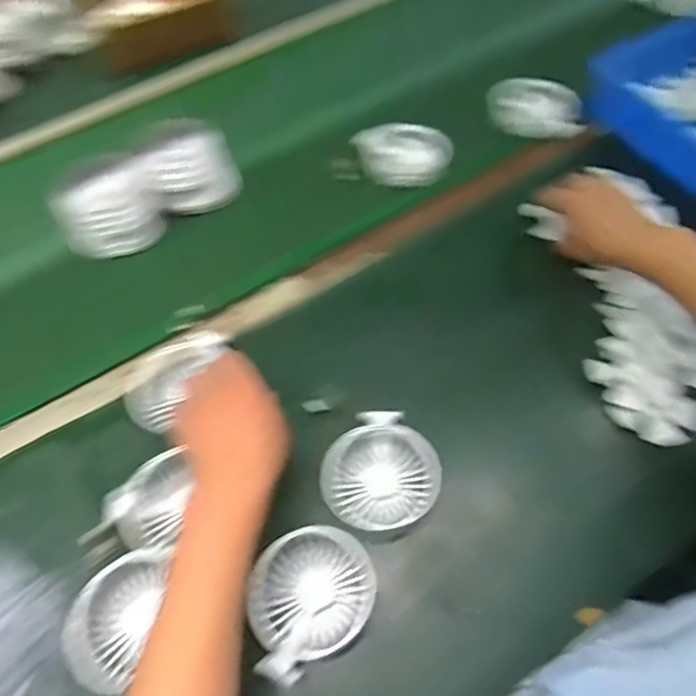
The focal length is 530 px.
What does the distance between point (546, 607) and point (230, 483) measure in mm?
270

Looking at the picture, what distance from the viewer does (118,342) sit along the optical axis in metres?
0.784

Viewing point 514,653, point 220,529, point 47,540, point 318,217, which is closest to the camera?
point 220,529

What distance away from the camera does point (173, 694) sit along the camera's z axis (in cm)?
30.6

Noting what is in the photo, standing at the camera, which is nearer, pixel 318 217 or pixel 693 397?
pixel 693 397

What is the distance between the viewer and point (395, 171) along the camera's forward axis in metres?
0.670

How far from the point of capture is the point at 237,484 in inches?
14.75

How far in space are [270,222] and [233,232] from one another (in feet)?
0.187

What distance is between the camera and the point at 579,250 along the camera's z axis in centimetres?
56.6

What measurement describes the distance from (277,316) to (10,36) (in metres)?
0.711

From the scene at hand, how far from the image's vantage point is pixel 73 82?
85.1 centimetres

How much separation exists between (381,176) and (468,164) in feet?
0.526

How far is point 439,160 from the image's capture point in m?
0.673

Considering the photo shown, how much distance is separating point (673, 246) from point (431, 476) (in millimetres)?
309

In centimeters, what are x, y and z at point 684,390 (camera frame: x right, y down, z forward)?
(31.6, 3.9, 49.6)

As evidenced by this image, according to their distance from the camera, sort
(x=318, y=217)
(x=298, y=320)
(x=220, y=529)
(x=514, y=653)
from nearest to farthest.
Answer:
(x=220, y=529)
(x=514, y=653)
(x=298, y=320)
(x=318, y=217)

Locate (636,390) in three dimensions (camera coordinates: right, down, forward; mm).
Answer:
(270, 40, 497)

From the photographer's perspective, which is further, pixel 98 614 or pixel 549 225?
pixel 549 225

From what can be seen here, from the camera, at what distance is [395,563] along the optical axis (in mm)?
439

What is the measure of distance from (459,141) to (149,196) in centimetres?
42.7

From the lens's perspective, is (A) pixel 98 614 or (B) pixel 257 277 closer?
(A) pixel 98 614

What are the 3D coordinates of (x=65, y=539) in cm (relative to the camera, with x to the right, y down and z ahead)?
(-24.9, 16.9, 47.7)

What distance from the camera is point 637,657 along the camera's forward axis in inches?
12.32
